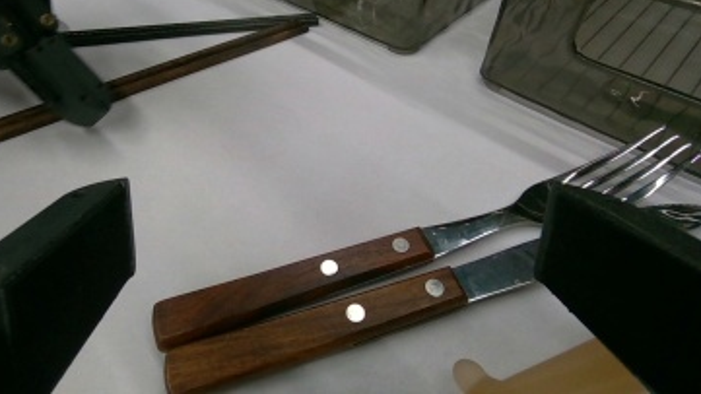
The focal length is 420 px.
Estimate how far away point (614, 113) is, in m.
0.175
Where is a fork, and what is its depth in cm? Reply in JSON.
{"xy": [195, 315], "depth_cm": 13.5}
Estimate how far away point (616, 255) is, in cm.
7.1
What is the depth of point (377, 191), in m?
0.175
